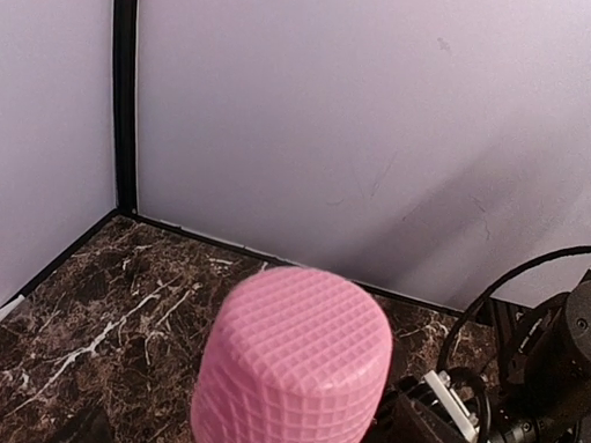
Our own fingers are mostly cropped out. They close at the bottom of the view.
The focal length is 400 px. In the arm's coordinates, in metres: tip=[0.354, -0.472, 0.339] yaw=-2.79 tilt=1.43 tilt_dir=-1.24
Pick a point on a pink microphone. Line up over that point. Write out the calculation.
Pink microphone: pixel (296, 355)
Spot straight below the gripper: (252, 428)
Error right in the picture ~ 0.004 m
Error up in the picture ~ -0.006 m (measured parallel to the ground, though from here the point appears above the landing spot)
Picture right, in the arm's axes = (cos(yaw), sin(yaw)) = (cos(-2.79), sin(-2.79)) = (-0.939, -0.344)
Picture up, in the arm's axes = (-sin(yaw), cos(yaw)) = (0.344, -0.939)
Move = error right * picture right + error up * picture up = 0.004 * (-0.939, -0.344) + (-0.006) * (0.344, -0.939) = (-0.006, 0.004) m
Goal = tip + move = (0.354, -0.472) + (-0.006, 0.004) = (0.348, -0.468) m
Distance to move = sqrt((-0.006)**2 + 0.004**2) = 0.007 m
Already lined up (within 0.02 m)? 0.007 < 0.02, so yes
